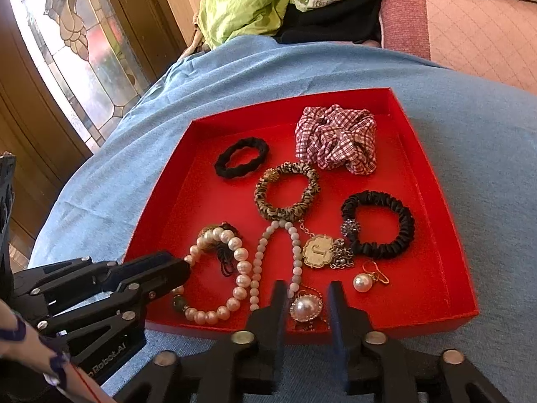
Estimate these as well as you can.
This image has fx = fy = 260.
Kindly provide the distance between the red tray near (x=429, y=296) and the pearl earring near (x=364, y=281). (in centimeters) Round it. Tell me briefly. Approximately 4 cm.
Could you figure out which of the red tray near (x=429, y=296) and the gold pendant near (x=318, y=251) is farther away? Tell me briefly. My answer is the gold pendant.
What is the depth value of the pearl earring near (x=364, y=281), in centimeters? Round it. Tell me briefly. Roughly 15 cm.
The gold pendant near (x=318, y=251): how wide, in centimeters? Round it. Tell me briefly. About 2 cm across.
